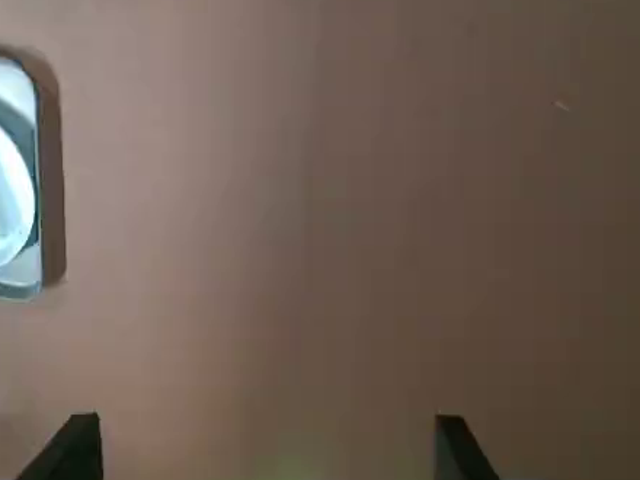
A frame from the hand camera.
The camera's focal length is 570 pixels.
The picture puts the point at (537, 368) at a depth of 581 mm.
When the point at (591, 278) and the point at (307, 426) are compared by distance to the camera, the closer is the point at (591, 278).
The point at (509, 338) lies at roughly 569 mm from the camera.
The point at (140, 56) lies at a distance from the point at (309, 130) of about 161 mm.
